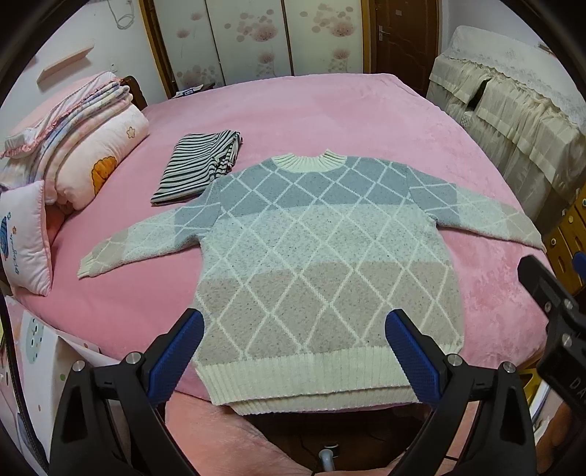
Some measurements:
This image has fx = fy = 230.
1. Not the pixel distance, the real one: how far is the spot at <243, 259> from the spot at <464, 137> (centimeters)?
~83.1cm
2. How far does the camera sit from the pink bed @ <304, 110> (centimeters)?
~76.7cm
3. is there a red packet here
no
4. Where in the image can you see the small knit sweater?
<322, 249>
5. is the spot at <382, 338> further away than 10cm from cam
yes
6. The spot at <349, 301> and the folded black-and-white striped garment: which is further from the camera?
the folded black-and-white striped garment
